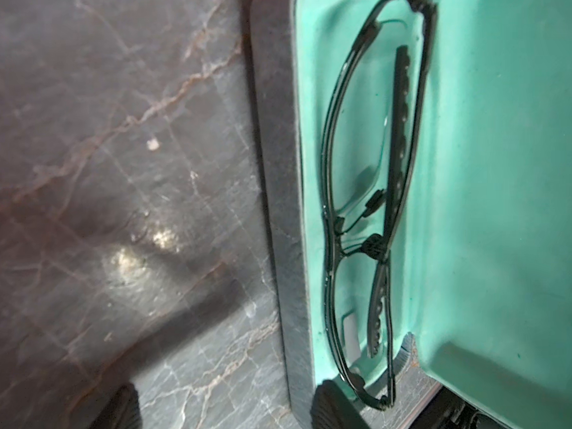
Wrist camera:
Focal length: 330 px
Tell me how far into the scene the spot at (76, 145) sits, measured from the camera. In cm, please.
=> 7 cm
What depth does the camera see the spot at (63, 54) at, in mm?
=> 62 mm
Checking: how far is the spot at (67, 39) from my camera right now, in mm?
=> 62 mm
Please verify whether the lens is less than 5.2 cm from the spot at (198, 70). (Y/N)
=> N
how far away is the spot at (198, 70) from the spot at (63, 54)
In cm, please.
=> 3 cm
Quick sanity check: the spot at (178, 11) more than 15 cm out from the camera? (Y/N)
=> N
